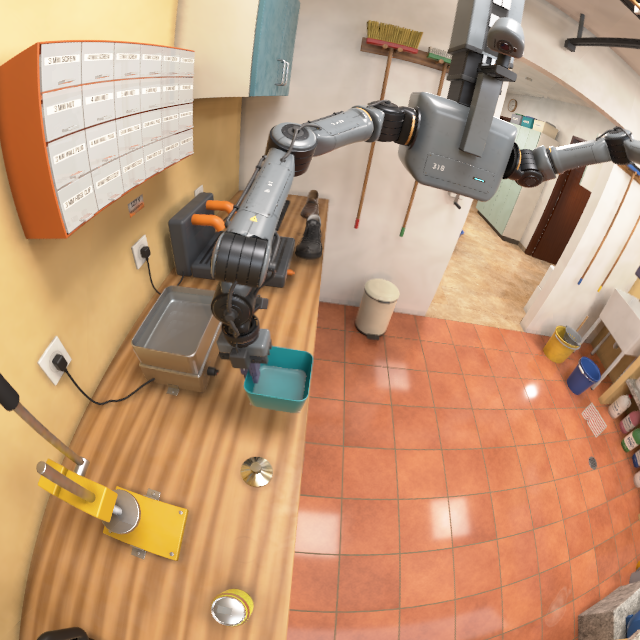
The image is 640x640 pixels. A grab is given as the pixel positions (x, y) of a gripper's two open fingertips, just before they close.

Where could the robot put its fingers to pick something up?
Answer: [[212, 591], [252, 623]]

